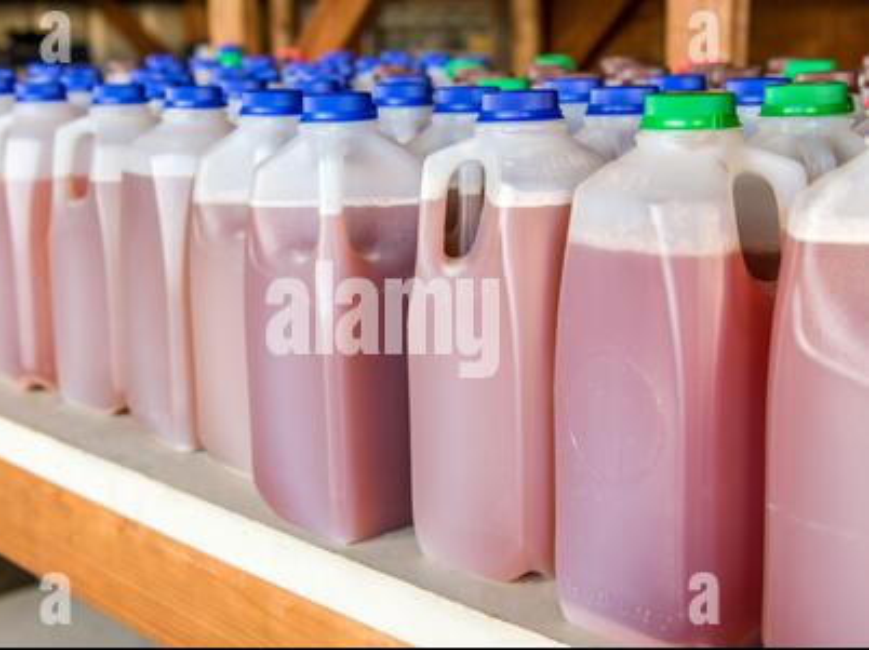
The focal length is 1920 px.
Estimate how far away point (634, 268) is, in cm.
85.6
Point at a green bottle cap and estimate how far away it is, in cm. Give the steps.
Location: (690, 111)
Endpoints: (647, 111), (736, 111)
Size in the image = 736 - 647 = 89 px
Actual size ~ 4.0 cm
Depth = focal length * actual size / size in the image = 1920 * 4.0 / 89 = 86.3 cm
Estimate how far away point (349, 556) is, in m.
1.01
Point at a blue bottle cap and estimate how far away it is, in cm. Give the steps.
Location: (519, 106)
Endpoints: (480, 109), (558, 104)
Size in the image = sqrt((558 - 480)**2 + (109 - 104)**2) = 78 px
Actual size ~ 3.8 cm
Depth = focal length * actual size / size in the image = 1920 * 3.8 / 78 = 93.5 cm
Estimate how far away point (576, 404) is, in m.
0.89
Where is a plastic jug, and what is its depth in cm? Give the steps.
Location: (664, 383)
Endpoints: (651, 642), (682, 93)
Size in the image = sqrt((682 - 651)**2 + (642 - 93)**2) = 550 px
Actual size ~ 24.8 cm
Depth = focal length * actual size / size in the image = 1920 * 24.8 / 550 = 86.6 cm
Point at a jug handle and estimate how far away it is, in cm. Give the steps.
Location: (439, 195)
Endpoints: (418, 262), (470, 139)
Size in the image = sqrt((470 - 418)**2 + (262 - 139)**2) = 134 px
Actual size ~ 6.6 cm
Depth = focal length * actual size / size in the image = 1920 * 6.6 / 134 = 94.6 cm
